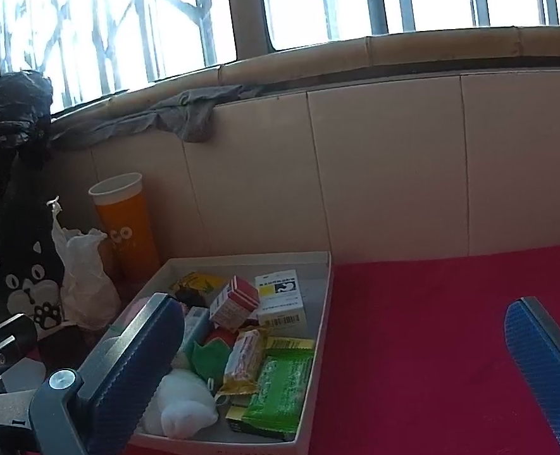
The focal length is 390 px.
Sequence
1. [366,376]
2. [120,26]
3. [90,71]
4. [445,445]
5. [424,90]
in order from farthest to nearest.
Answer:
[90,71] > [120,26] > [424,90] > [366,376] > [445,445]

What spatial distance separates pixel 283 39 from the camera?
0.612 meters

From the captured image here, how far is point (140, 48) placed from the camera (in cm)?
71.4

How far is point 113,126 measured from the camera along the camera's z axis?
58.2 centimetres

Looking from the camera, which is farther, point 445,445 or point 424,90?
point 424,90

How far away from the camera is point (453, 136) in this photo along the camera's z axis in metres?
0.450

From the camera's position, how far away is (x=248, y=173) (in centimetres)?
55.1

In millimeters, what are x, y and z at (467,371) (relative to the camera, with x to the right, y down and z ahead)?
(172, 141, 323)

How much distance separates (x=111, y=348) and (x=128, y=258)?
0.518 metres

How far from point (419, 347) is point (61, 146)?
0.660 meters

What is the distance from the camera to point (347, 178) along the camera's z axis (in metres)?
0.513

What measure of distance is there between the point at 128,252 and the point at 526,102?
0.596 metres

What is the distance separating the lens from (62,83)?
0.799 metres

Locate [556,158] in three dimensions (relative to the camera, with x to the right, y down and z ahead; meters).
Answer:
(0.363, -0.086, 0.416)

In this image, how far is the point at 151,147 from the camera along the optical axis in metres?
0.580

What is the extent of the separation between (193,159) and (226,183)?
0.061 m

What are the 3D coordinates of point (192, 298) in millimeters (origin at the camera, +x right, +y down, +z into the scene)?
(-111, 89, 477)

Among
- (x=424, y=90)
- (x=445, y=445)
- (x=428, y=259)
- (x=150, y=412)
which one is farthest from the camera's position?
(x=428, y=259)

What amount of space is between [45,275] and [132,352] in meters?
0.597

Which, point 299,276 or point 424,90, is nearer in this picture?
point 424,90

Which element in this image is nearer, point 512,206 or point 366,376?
point 366,376

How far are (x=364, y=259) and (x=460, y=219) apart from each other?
0.149m

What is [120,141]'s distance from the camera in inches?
23.37
